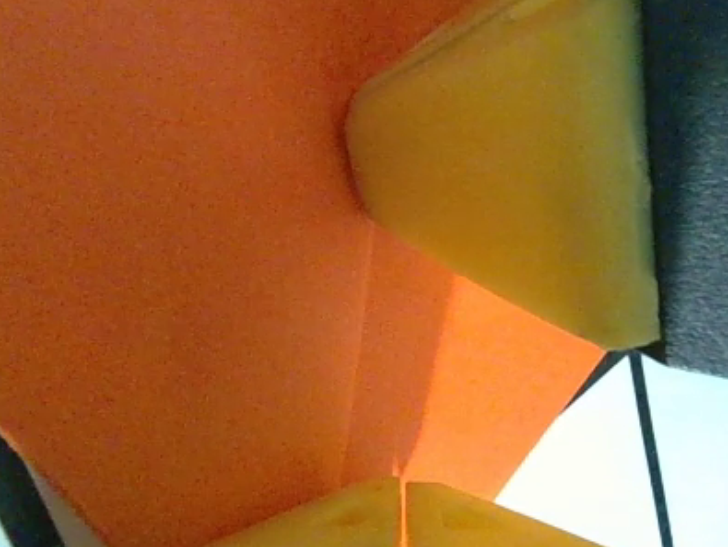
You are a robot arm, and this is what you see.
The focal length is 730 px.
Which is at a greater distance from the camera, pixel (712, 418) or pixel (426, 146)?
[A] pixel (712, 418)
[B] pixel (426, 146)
[A]

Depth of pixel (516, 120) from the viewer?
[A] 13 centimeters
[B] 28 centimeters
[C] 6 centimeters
[C]

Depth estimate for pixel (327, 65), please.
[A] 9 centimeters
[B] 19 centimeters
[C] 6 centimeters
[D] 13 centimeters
[A]

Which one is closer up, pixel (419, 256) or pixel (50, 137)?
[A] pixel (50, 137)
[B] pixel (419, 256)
[A]

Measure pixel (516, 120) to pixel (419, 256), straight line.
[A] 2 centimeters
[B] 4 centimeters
[B]

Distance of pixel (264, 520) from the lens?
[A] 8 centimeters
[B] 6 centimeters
[A]

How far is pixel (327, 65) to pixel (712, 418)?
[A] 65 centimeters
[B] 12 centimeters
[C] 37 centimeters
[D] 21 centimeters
[B]

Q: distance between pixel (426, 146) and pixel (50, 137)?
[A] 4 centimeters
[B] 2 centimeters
[A]

